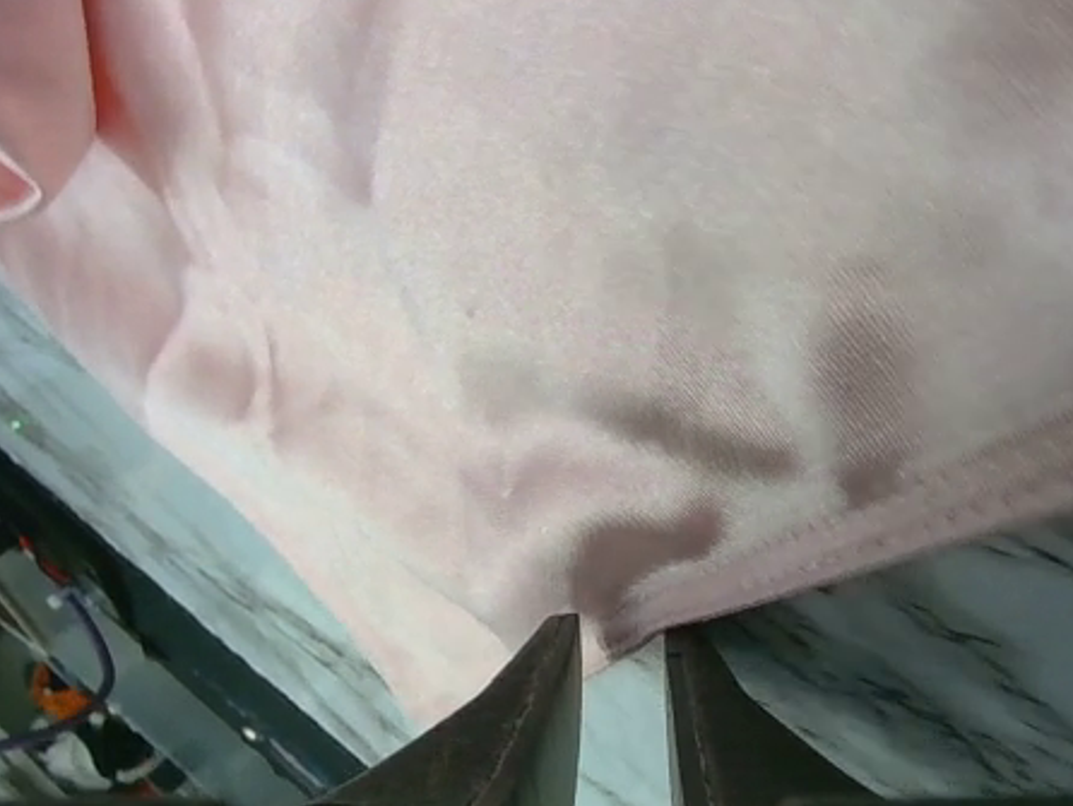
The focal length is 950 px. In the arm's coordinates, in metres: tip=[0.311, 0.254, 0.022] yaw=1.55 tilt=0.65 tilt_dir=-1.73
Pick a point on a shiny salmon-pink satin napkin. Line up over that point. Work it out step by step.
Shiny salmon-pink satin napkin: at (645, 280)
Going straight down, the gripper lands at: (627, 632)
Offset right in the picture ≈ 0.004 m
Offset up in the picture ≈ 0.063 m
Picture right, in the arm's axes = (cos(yaw), sin(yaw)) = (cos(1.55), sin(1.55)) = (0.021, 1.000)
Picture up, in the arm's axes = (-sin(yaw), cos(yaw)) = (-1.000, 0.021)
Move = offset right × picture right + offset up × picture up = 0.004 × (0.021, 1.000) + 0.063 × (-1.000, 0.021) = (-0.063, 0.005) m
Target = tip + move = (0.311, 0.254) + (-0.063, 0.005) = (0.248, 0.259) m
Distance to move = √((-0.063)² + 0.005²) = 0.063 m
Lined up to begin with (within 0.02 m)? 0.063 ≥ 0.02, so no
